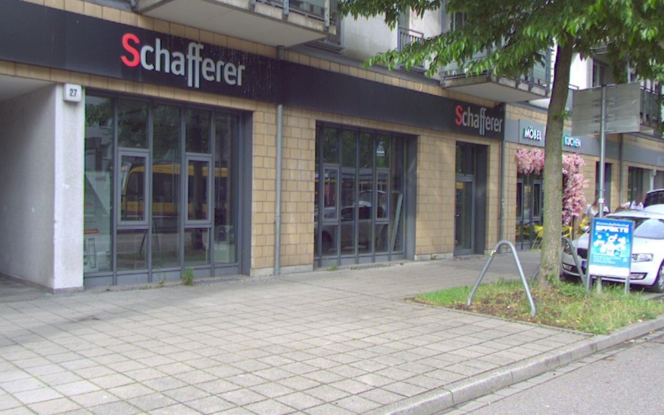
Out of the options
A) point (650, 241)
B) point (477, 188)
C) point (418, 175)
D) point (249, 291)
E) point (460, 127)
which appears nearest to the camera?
point (249, 291)

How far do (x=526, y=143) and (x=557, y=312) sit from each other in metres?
11.2

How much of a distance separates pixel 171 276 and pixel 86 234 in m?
1.70

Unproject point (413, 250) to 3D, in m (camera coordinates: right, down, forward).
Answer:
(1.95, 1.00, 15.15)

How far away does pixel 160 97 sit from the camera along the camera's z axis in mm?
9794

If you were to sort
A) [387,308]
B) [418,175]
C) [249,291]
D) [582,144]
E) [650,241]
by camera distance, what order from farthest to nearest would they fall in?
[582,144] → [418,175] → [650,241] → [249,291] → [387,308]

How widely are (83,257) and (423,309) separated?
5798 mm

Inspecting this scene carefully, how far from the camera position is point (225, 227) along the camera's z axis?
13.9 meters

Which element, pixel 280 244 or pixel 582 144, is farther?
pixel 582 144

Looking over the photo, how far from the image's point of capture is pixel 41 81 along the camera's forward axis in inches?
326

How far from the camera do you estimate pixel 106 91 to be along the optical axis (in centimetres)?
912

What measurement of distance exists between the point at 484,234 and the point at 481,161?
199cm

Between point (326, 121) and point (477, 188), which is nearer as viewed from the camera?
point (326, 121)

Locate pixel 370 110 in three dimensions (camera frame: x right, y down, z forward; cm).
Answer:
(80, -201, 1324)

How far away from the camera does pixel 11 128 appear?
373 inches

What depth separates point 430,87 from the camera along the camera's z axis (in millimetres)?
15220

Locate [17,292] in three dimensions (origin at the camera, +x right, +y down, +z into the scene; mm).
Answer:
(-4547, 1190, 8222)

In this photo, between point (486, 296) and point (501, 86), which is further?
point (501, 86)

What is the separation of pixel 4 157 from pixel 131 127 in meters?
9.23

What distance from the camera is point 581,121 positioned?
10.8 m

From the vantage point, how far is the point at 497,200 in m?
17.8

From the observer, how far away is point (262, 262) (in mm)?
11170

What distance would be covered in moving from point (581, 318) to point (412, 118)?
7049 millimetres
